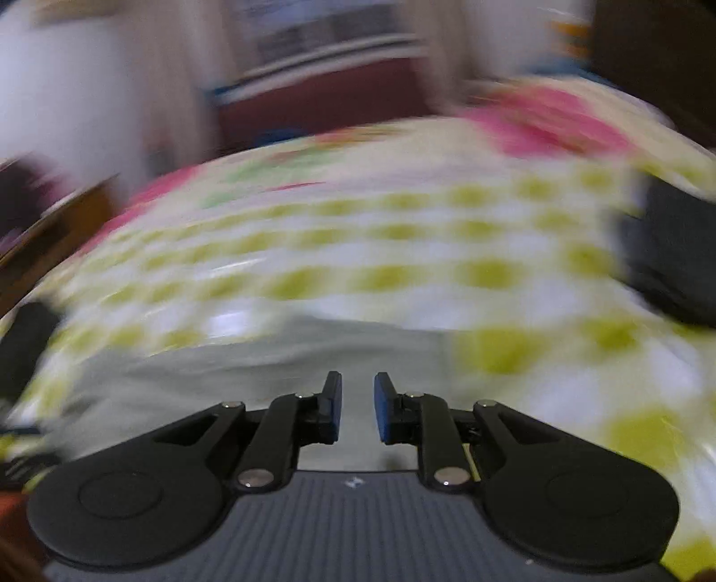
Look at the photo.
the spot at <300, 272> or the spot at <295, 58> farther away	the spot at <295, 58>
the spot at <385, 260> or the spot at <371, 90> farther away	the spot at <371, 90>
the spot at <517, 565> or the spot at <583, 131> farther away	the spot at <583, 131>
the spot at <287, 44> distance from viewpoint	196 cm
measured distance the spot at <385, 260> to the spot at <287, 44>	257 cm
